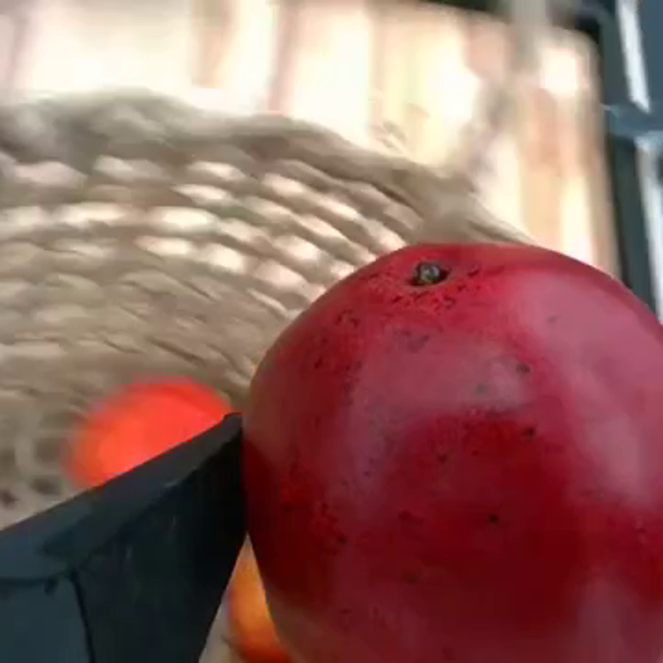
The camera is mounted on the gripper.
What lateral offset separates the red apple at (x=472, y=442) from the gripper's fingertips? I'd say 0.004 m left.
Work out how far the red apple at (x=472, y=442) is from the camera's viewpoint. Roughly 0.074 m.
